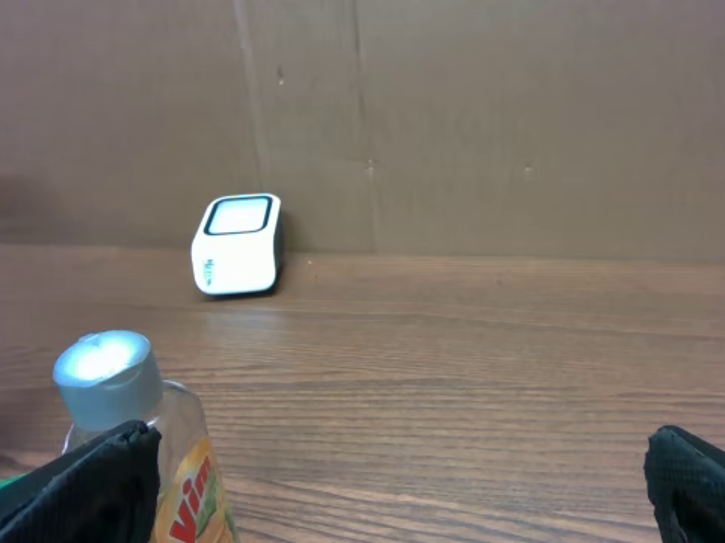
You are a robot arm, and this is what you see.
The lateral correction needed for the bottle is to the left.
